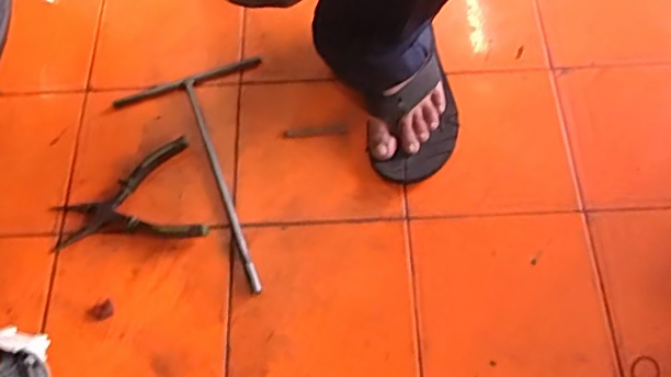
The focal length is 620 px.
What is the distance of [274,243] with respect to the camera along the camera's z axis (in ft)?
2.325

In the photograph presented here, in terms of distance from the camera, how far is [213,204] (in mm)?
734

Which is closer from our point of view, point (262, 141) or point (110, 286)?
point (110, 286)

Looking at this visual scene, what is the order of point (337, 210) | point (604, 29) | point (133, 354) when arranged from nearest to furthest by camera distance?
point (133, 354) < point (337, 210) < point (604, 29)

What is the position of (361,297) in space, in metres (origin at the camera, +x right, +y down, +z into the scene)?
(0.029, 0.121, 0.684)

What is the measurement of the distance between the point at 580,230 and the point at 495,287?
0.125m

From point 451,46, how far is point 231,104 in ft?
1.009

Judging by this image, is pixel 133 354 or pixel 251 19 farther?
pixel 251 19

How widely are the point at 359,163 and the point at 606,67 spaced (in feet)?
1.154

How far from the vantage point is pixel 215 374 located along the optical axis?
2.127ft

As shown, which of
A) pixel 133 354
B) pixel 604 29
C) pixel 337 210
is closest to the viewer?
pixel 133 354

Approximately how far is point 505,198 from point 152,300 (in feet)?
1.386

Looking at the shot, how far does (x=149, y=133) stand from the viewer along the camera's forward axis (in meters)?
0.793

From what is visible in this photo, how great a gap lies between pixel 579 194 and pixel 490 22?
0.275 meters

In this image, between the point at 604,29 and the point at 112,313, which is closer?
the point at 112,313

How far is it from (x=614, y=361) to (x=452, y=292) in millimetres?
178

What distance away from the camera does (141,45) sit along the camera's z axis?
2.787ft

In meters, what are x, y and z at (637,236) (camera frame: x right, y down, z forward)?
(0.349, 0.055, 0.712)

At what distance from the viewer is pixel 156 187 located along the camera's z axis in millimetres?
746

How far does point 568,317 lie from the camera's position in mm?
660

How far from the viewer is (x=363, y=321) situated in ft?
2.201

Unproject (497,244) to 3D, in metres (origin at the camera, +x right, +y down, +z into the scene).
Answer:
(0.185, 0.065, 0.705)

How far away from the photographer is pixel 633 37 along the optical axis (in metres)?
0.836
